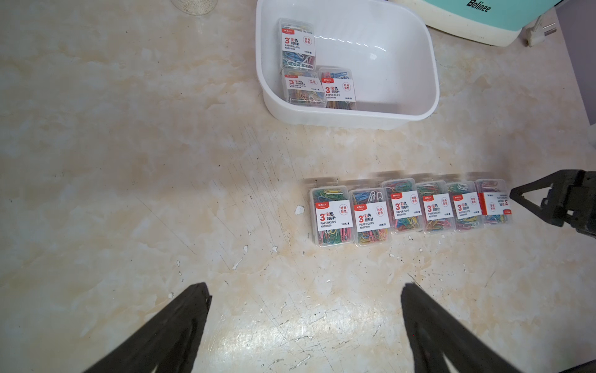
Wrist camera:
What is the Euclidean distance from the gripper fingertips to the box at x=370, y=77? About 333 millimetres straight-line.
